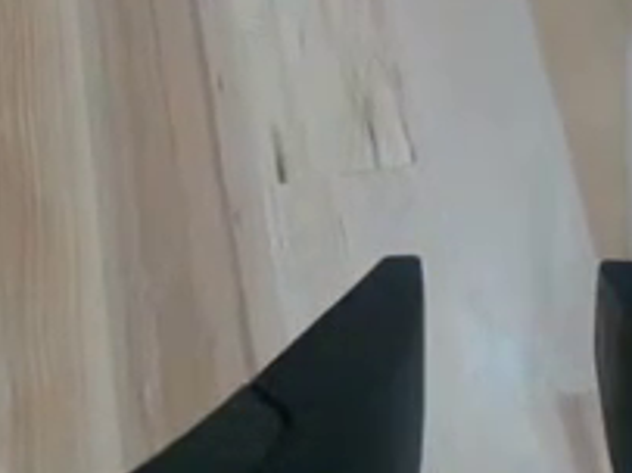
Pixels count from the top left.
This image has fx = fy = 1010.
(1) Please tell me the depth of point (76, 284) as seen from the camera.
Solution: 27.2 cm.
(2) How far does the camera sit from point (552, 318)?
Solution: 27.3 cm.
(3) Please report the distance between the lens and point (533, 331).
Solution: 27.2 cm.
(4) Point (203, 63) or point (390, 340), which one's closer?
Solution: Point (390, 340).
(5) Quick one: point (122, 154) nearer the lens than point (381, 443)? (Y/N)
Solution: N.
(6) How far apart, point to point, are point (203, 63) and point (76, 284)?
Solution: 7.0 cm.
